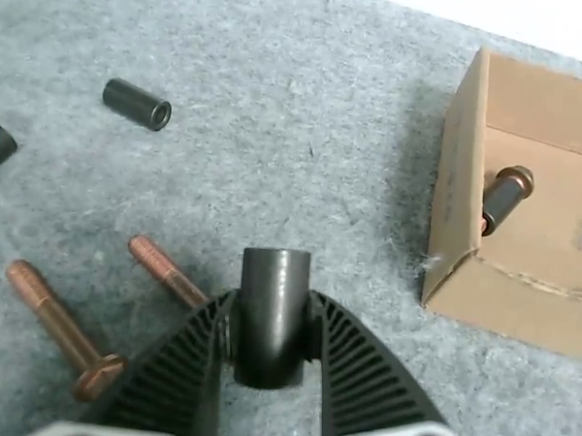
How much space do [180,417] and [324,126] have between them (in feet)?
0.715

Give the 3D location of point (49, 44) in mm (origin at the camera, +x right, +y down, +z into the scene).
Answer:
(-154, -111, 282)

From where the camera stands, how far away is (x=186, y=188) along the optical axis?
226 millimetres

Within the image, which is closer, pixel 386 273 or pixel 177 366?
pixel 177 366

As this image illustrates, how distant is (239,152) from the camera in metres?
0.247

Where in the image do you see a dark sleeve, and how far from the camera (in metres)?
(276, 273), 0.123 metres

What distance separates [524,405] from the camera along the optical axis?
0.182 meters

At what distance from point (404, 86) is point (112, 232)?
0.218 metres

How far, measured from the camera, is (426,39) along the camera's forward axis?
13.94 inches

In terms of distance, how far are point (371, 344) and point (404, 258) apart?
12.5 centimetres

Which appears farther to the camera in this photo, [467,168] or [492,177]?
[492,177]

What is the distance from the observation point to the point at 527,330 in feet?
0.626

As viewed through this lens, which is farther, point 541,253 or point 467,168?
point 541,253

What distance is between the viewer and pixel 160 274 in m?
0.188

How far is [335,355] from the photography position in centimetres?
9.8

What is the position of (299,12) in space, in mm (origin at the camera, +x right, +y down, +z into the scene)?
(7, -164, 351)

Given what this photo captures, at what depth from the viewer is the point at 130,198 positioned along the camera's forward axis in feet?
0.713

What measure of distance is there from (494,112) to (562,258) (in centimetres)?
10.2
